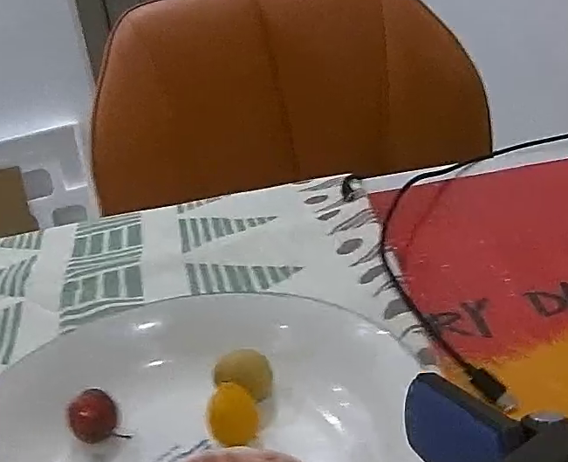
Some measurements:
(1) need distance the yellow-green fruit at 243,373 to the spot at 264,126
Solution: 54.2 cm
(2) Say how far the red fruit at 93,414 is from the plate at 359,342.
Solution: 12.6 cm
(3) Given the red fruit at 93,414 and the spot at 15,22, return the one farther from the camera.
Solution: the spot at 15,22
